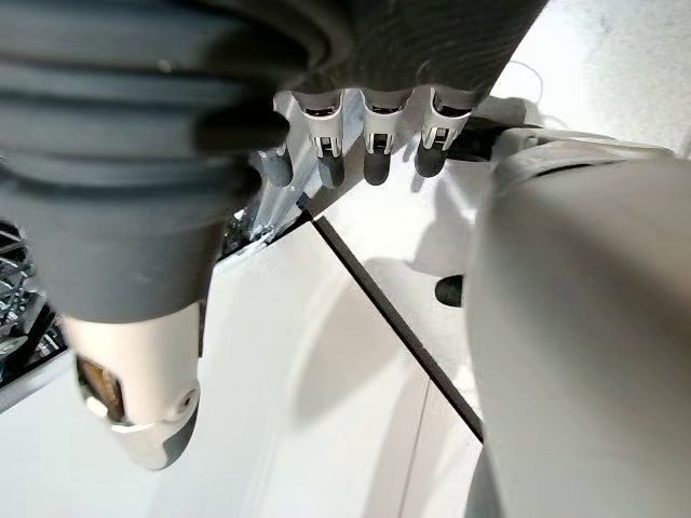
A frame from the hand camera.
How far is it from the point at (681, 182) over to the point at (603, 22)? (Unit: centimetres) 54.1 cm
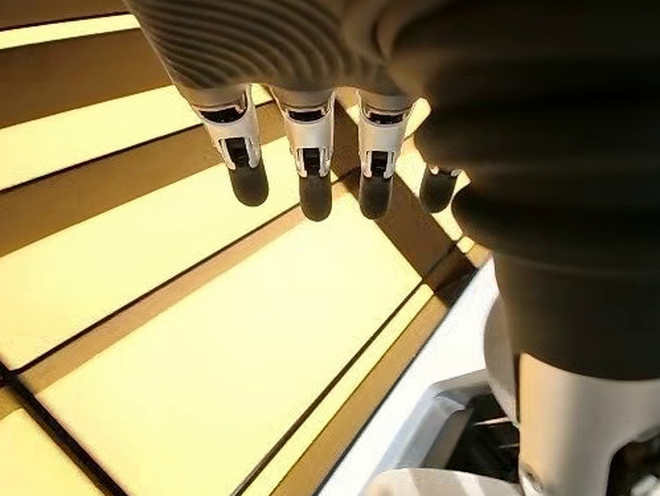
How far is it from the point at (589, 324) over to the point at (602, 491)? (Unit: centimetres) 4.0 cm
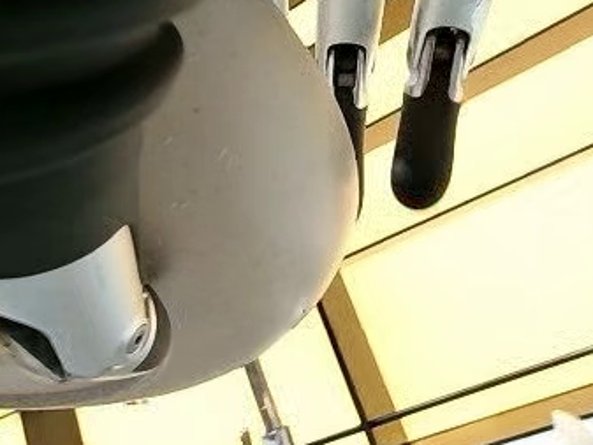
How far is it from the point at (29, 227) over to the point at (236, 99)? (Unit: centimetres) 4.1 cm
